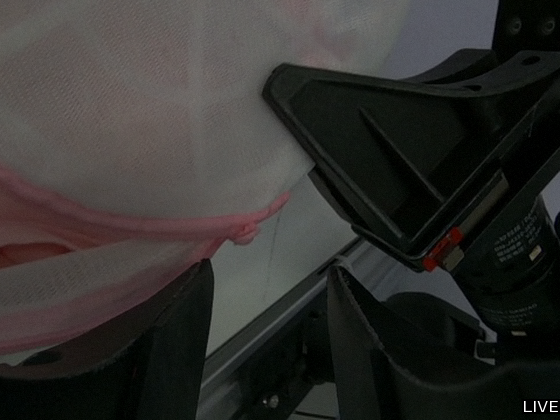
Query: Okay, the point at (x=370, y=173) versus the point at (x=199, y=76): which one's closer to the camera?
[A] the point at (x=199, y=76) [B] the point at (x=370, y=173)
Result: [A]
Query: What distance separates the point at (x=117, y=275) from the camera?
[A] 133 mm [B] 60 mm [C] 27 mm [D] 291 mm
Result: [A]
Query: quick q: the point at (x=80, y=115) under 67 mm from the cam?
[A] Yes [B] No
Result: [B]
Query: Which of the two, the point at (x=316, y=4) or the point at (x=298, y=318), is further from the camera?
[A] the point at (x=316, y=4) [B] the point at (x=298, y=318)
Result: [B]
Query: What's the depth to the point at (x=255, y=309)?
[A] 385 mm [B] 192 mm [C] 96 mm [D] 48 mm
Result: [A]
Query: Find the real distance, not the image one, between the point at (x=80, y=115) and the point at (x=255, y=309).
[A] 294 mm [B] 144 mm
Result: [A]
